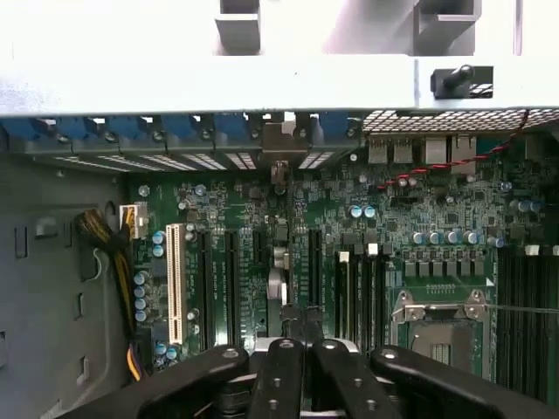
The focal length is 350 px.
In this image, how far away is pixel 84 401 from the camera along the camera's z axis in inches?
7.94

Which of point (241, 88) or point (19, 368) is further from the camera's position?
point (19, 368)

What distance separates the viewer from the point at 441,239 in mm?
258

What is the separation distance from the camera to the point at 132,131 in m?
0.137

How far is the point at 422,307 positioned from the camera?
25.6 centimetres

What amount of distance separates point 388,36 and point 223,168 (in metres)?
0.168

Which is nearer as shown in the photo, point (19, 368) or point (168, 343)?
point (19, 368)

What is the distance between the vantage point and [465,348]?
0.854ft

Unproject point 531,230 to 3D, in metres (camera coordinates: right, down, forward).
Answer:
(0.193, 0.012, 0.259)

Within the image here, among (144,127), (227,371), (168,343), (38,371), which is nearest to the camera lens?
(227,371)

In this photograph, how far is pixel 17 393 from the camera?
0.495 feet

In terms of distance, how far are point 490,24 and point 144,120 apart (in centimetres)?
28.7

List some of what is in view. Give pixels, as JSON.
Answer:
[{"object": "gpu", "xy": [277, 271]}]

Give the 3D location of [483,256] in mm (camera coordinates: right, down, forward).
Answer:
(156, 32, 260)

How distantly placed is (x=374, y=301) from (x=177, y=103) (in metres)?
0.210

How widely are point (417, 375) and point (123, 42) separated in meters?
0.294

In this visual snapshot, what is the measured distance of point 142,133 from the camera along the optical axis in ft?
0.457

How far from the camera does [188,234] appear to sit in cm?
24.7
